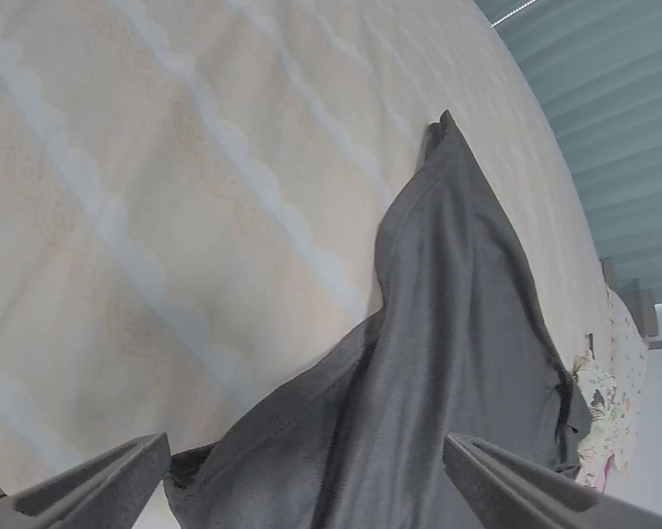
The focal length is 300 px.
**Find the distance between point (370, 142) and the camera. [inches] Return JSON.**
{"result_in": 8.3}

**hey which is further back, point (211, 445) or point (383, 102)
Return JSON.**
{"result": "point (383, 102)"}

**I need the actual distance from point (383, 102) to point (370, 142), not the on-screen one. [inches] Return JSON.**
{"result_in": 2.1}

